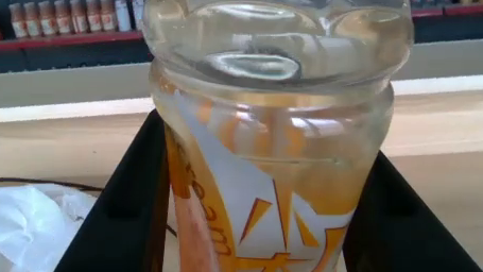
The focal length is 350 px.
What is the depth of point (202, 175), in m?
0.084
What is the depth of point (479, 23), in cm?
165.5
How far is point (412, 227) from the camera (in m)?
0.075
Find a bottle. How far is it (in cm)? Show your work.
Position in the image: (65, 26)
Edges: (61, 0), (65, 34)
Span in pixels = √((65 − 61)² + (34 − 0)²) = 34 px
True span ≈ 15.7 cm
Depth = focal length × true span ÷ span in pixels = 350 × 15.7 ÷ 34 = 161.6 cm
